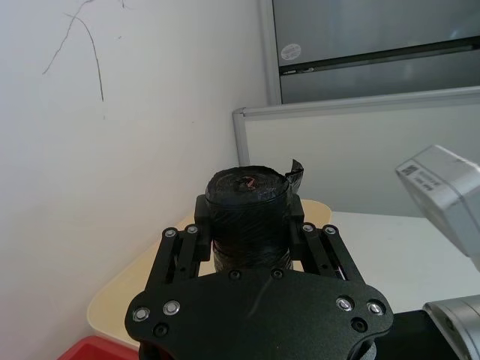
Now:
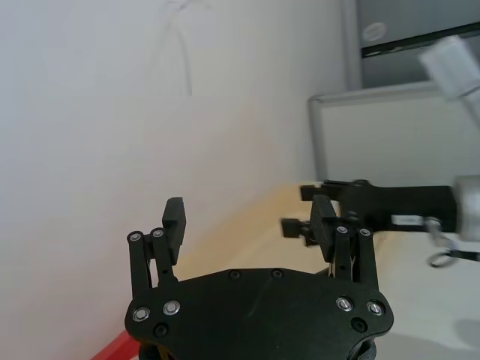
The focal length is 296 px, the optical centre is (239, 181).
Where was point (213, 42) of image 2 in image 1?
[130, 42]
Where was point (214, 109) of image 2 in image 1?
[132, 116]
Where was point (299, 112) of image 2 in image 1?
[223, 124]
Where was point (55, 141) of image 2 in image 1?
out of view
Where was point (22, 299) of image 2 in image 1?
out of view
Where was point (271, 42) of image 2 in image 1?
[194, 50]
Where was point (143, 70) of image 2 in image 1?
[39, 63]
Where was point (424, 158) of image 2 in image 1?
[339, 171]
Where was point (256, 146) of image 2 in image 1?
[180, 159]
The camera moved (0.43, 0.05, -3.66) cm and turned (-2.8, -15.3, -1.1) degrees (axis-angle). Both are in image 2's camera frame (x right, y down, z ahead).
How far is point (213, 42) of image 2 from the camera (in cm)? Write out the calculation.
Match in image 1: (130, 42)
Lens distortion: small
Without the rotation = (130, 42) rotated by (2.8, 15.3, 1.1) degrees = (215, 31)
Shift in y = 31 - 42 = -11 px
Pixels from centre = 31 - 181 = -150 px
Depth = (focal length * move down - pixels from centre * move ahead) / shift = (296 * 0.05 - (-150) * (-3.66)) / (-11) = (14.8 - 549) / (-11) = -534.2 / (-11) = 48.6 cm
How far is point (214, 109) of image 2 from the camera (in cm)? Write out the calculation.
Match in image 1: (132, 116)
Lens distortion: small
Without the rotation = (132, 116) rotated by (2.8, 15.3, 1.1) degrees = (216, 104)
Shift in y = 104 - 109 = -5 px, too small to triangulate
Estimated depth ≈ 50.0 cm
